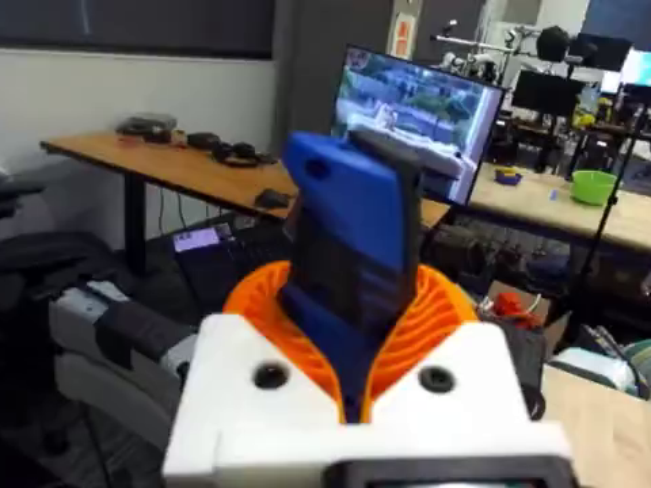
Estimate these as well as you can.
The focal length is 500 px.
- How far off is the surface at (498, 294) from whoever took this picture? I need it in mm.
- Close to 1232mm.
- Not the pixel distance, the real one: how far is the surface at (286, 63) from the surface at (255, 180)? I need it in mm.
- I'd say 1763mm.
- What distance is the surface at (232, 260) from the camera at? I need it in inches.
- It's roughly 43.0in from the lens.
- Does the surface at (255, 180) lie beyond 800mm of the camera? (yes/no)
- Yes.
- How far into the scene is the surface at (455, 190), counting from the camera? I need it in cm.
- Its depth is about 153.7cm.
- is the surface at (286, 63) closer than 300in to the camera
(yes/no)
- Yes.
